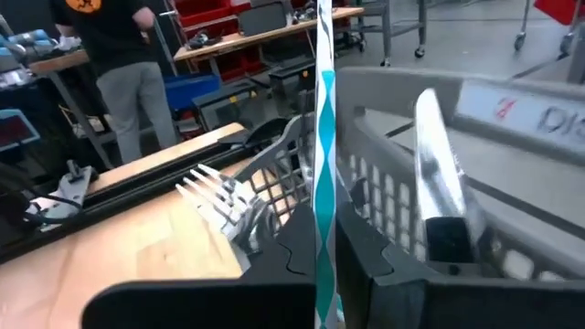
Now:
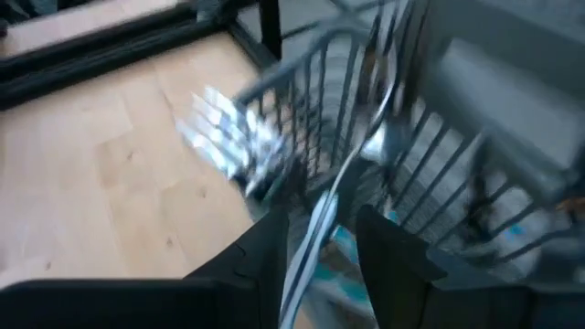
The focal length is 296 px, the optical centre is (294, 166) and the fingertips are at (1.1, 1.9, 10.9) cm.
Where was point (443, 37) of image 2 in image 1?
[355, 107]
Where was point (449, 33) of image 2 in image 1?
[357, 103]
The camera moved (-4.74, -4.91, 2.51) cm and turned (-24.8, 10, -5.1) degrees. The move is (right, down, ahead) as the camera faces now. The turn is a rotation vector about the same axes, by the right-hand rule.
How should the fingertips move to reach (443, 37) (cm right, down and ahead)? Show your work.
In image 1: (355, 107)
Lens distortion: small
Corrected for the turn = (355, 107) rotated by (24.8, -10, 5.1) degrees = (321, -41)
Shift in x = 321 − 443 = -122 px
Pixels from centre = 321 − 294 = 27 px
Depth = (focal length × move right − pixels from centre × move ahead) / shift = (296 × (-4.74) − 27 × 2.51) / (-122) = (-1403.04 − 67.77) / (-122) = -1470.81 / (-122) = 12.1 cm
Right of the camera = (x − centre x) × depth / focal length = (443 − 294) × 12.1 / 296 = 6.1 cm
Down from the camera = (y − centre y) × depth / focal length = (37 − 166) × 12.1 / 296 = -5.3 cm
Offset = (right, down, depth) − fingertips = (6.1, -5.3, 12.1) − (1.1, 1.9, 10.9) = (5.0, -7.2, 1.2) cm
Would closing now pinch that exact spot? no
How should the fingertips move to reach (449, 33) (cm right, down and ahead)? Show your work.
In image 1: (357, 103)
Lens distortion: small
Corrected for the turn = (357, 103) rotated by (24.8, -10, 5.1) degrees = (324, -46)
Shift in x = 324 − 449 = -125 px
Pixels from centre = 324 − 294 = 30 px
Depth = (focal length × move right − pixels from centre × move ahead) / shift = (296 × (-4.74) − 30 × 2.51) / (-125) = (-1403.04 − 75.3) / (-125) = -1478.34 / (-125) = 11.8 cm
Right of the camera ≈ 6.3 cm
Down from the camera ≈ -5.4 cm
Offset = (right, down, depth) − fingertips = (6.3, -5.4, 11.8) − (1.1, 1.9, 10.9) = (5.2, -7.3, 0.9) cm
Would closing now pinch that exact spot? no
